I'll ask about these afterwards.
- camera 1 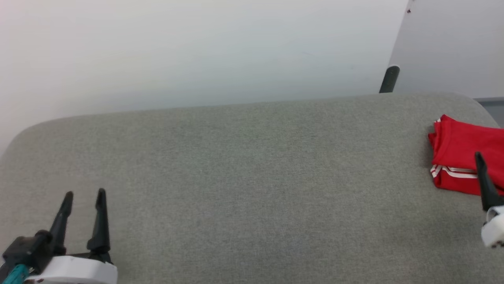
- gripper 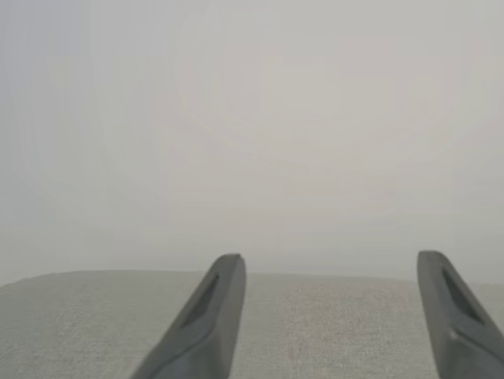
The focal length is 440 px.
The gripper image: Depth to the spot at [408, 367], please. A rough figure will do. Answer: ~0.31 m
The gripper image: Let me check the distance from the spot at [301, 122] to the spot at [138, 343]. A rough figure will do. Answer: ~0.33 m
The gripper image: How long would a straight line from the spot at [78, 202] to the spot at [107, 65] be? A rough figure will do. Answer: ~0.20 m
